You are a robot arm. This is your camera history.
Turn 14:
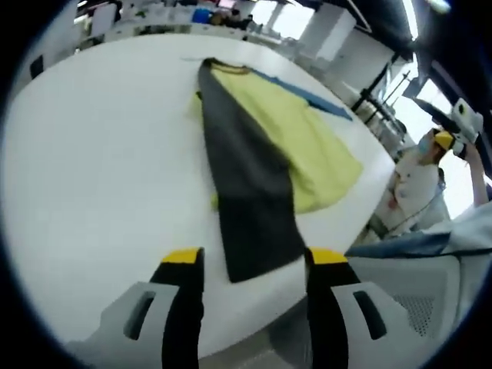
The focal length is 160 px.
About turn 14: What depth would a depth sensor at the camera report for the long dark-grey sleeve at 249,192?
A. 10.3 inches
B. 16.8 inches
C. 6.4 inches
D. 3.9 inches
C. 6.4 inches
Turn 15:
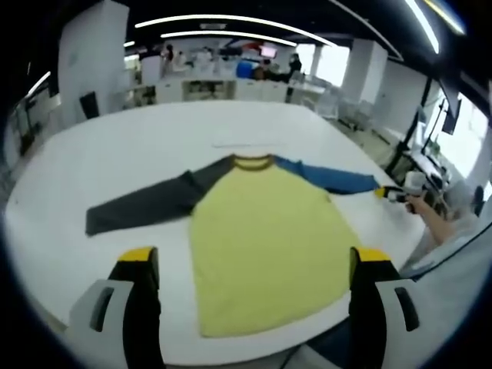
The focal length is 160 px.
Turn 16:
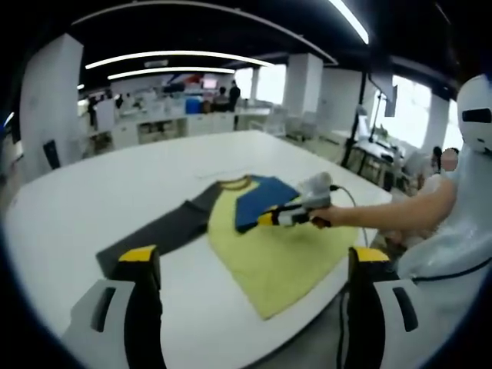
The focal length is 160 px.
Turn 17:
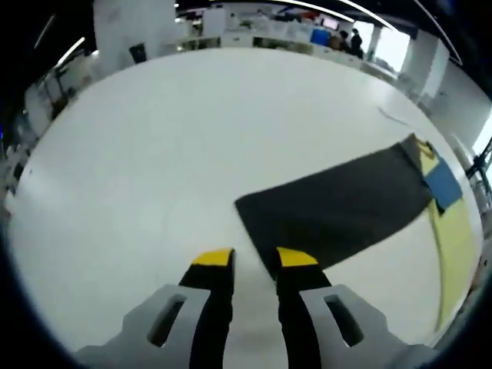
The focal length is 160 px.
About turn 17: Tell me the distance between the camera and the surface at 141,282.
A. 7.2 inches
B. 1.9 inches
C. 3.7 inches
C. 3.7 inches
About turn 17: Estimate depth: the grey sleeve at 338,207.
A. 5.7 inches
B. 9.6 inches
A. 5.7 inches
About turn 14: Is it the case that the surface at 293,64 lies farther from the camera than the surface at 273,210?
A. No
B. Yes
B. Yes
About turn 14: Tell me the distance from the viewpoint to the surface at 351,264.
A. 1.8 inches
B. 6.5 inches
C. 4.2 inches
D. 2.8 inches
B. 6.5 inches
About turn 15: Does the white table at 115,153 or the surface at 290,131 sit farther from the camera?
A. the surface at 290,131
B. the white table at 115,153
A. the surface at 290,131
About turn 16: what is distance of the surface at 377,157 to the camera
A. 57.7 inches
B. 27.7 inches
B. 27.7 inches
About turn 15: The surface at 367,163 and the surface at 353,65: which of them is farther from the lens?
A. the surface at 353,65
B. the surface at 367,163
A. the surface at 353,65
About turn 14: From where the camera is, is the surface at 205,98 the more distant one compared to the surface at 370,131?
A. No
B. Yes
A. No
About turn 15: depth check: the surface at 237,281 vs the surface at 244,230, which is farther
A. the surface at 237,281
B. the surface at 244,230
B. the surface at 244,230
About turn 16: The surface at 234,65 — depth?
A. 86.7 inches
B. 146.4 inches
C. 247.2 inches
C. 247.2 inches
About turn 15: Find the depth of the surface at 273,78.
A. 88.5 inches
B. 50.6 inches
A. 88.5 inches
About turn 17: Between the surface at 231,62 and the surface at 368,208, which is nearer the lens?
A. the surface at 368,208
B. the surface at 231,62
A. the surface at 368,208
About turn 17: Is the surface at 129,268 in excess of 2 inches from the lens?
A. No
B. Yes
B. Yes
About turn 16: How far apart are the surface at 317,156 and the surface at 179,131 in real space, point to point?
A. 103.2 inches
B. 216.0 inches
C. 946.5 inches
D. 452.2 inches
A. 103.2 inches
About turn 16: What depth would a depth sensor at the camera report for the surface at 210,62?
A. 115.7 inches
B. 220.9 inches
B. 220.9 inches
